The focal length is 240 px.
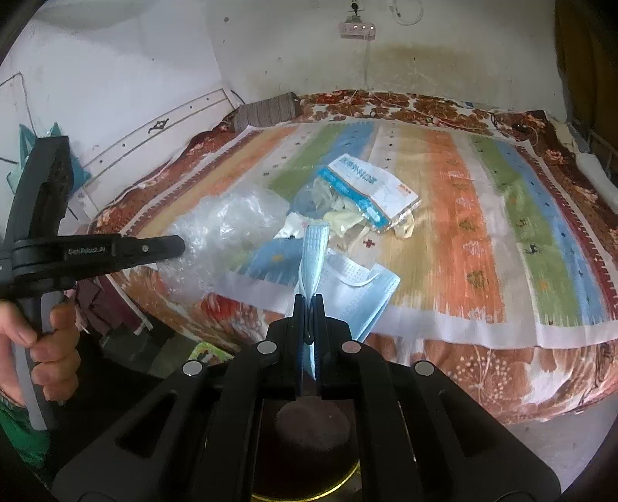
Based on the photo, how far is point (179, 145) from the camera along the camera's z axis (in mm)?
1097

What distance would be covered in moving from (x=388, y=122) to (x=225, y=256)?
0.916 meters

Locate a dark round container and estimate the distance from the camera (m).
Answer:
[309, 429], 0.364 m

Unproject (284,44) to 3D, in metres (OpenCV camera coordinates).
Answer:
(-0.129, -1.152, 1.001)

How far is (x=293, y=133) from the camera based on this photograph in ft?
3.002

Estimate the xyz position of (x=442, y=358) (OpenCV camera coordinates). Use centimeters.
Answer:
(17.3, 14.6, 24.1)

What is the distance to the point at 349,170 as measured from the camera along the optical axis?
1.428 ft

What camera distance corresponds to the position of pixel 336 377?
0.069m

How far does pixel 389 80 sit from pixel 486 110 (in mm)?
523

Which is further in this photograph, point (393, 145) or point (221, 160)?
point (221, 160)

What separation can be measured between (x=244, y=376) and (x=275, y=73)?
5.105 feet

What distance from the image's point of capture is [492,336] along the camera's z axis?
22.7 cm

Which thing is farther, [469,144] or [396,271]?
[469,144]

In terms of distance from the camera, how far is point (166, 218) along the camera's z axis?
590 mm

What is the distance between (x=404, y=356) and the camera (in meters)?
0.260

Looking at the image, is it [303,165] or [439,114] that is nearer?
[303,165]

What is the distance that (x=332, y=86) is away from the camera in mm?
1116

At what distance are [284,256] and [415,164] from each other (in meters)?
0.441
